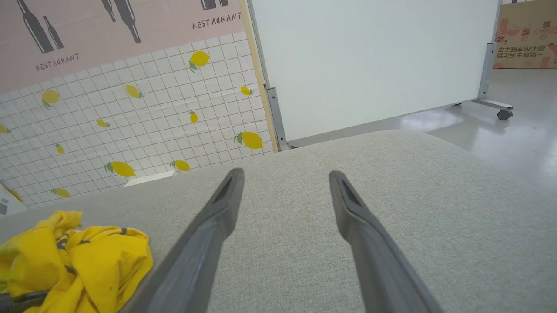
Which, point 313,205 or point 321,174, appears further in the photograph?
point 321,174

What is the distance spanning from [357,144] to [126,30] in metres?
0.843

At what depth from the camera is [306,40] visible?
3.054 ft

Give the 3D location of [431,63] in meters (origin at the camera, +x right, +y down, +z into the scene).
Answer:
(0.752, -0.448, 1.032)

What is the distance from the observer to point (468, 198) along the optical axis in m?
0.242

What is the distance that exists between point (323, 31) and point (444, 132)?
2.561 ft

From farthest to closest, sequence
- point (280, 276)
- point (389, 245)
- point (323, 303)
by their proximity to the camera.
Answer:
point (280, 276)
point (323, 303)
point (389, 245)

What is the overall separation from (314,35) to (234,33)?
0.364 meters

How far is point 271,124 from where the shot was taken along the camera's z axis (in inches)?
36.04

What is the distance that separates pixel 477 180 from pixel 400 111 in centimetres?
98.5

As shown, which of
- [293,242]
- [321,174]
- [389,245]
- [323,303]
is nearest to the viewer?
[389,245]

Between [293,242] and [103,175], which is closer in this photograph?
[293,242]

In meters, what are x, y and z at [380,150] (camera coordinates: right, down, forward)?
(0.178, -0.008, 0.375)

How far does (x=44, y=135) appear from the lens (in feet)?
2.741

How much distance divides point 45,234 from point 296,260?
0.234 metres

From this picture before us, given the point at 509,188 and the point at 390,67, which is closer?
the point at 509,188

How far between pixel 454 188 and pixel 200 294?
0.311 metres

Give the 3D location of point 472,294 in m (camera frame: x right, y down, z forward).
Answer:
(0.150, 0.108, 0.158)

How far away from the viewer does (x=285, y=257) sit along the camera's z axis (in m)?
0.213

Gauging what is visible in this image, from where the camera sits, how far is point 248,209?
28.6cm

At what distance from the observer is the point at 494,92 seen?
1.299 m

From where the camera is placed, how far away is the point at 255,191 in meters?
0.321

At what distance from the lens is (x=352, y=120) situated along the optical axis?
1127 mm
